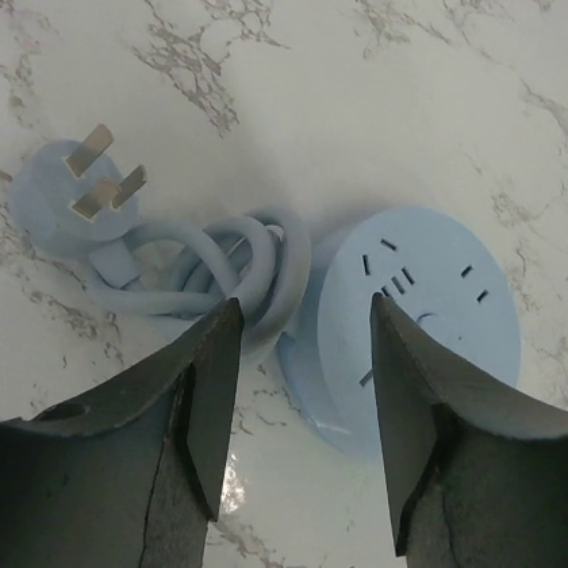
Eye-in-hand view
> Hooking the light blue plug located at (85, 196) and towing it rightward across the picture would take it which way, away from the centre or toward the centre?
toward the centre
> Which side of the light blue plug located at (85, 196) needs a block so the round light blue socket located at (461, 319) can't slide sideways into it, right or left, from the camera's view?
right
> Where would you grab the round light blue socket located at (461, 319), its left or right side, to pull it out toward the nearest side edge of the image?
right
